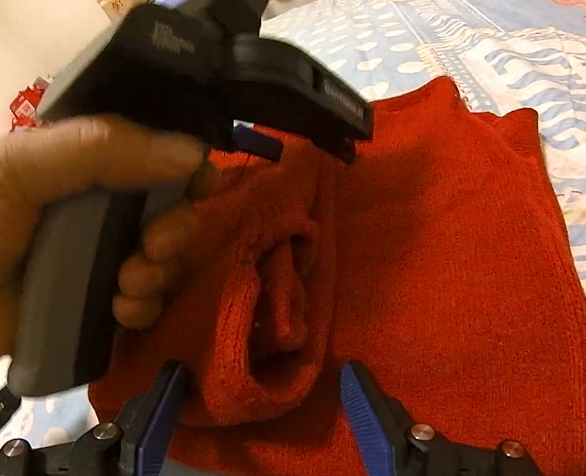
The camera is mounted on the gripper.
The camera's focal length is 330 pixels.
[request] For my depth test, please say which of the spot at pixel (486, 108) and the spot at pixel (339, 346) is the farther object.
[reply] spot at pixel (486, 108)
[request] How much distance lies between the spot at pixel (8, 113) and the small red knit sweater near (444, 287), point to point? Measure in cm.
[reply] 277
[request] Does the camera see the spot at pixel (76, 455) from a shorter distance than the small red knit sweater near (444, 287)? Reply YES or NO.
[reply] YES
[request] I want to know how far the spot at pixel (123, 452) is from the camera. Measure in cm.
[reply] 6
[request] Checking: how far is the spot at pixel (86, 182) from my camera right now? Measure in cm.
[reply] 8
